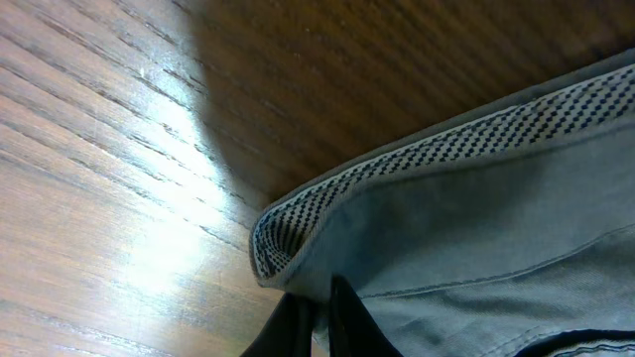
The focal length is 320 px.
1. What's the 3D distance the shorts near (x=496, y=228) to the grained worktop near (x=100, y=149)?
Straight line: 0.110 meters.
2. Tell me if the shorts near (x=496, y=228) is beyond 0.2 meters from the camera.
no
3. Depth estimate for the grained worktop near (x=100, y=149), please.
Roughly 0.078 meters from the viewpoint.
4. When you look at this photo, can you tell me which of the two, the spot at pixel (x=68, y=40) or the spot at pixel (x=9, y=204), is positioned farther away from the camera that took it?
That's the spot at pixel (x=9, y=204).
